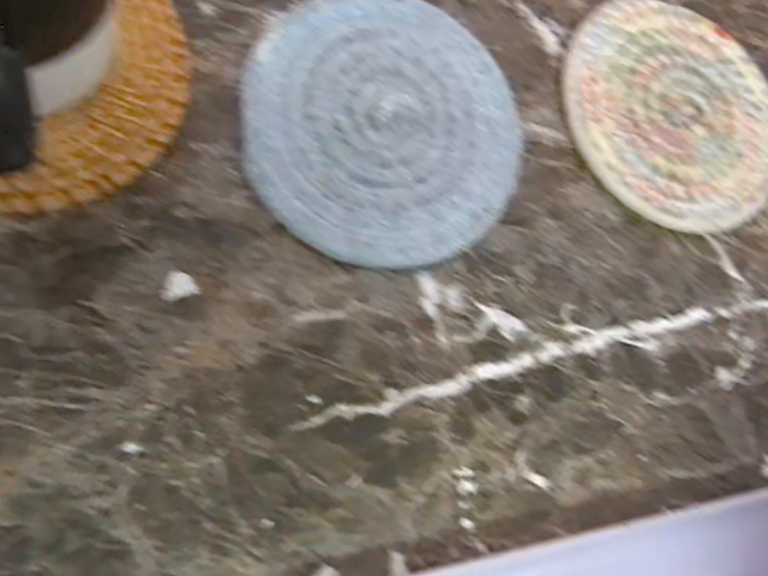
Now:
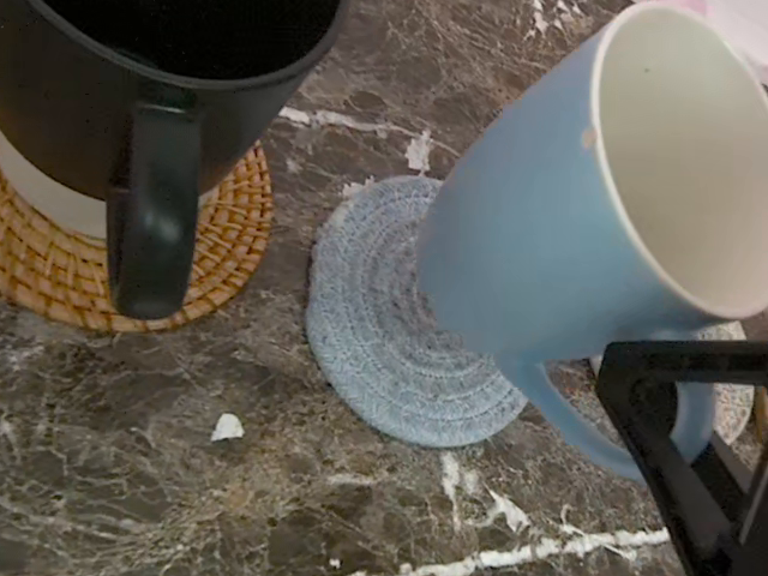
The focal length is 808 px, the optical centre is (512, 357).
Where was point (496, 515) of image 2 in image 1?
[486, 327]
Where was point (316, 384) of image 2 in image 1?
[266, 227]
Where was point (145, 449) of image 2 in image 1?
[98, 319]
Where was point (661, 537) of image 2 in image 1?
[687, 321]
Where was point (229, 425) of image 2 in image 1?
[181, 283]
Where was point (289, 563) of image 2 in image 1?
[266, 406]
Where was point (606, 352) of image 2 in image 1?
moved
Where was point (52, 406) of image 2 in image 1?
out of view
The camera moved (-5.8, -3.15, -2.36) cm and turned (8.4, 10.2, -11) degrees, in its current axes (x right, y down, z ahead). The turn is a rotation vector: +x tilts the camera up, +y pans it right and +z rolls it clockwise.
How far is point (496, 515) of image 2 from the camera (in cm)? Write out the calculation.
Match in image 1: (486, 327)
Lens distortion: small, but non-square pixels can throw off triangulation
Depth ≈ 31.6 cm
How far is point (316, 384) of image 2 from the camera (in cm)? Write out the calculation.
Match in image 1: (266, 227)
Lens distortion: small, but non-square pixels can throw off triangulation
Depth ≈ 29.1 cm
